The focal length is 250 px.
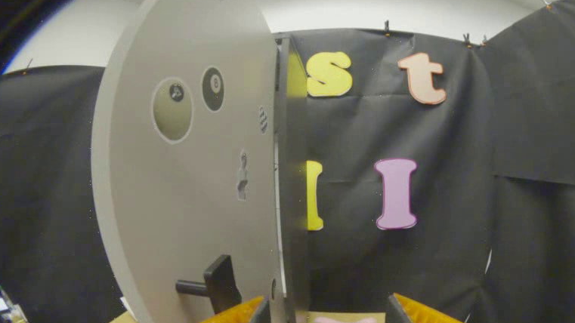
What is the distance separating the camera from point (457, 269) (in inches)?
29.14

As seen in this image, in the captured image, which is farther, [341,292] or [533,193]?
[341,292]

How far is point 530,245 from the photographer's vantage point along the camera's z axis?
19.48 inches

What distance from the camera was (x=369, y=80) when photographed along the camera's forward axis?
0.914 meters

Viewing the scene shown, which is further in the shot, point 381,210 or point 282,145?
point 381,210

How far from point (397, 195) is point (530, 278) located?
2.126ft

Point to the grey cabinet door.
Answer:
(177,194)

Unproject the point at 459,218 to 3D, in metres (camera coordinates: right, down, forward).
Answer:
(0.660, 0.224, 0.767)

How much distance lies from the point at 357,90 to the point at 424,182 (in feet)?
1.592

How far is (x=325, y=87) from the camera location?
37.62 inches

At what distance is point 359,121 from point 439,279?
814mm

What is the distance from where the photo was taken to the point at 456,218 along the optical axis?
30.32 inches

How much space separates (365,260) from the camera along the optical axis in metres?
0.861

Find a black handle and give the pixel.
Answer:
(214, 283)

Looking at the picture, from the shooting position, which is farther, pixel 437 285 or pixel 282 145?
pixel 437 285

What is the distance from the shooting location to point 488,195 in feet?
2.410

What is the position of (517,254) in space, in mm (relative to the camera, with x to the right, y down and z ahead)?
(827, 335, 542)

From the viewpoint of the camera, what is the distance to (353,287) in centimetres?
86.6

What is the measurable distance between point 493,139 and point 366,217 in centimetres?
66.3
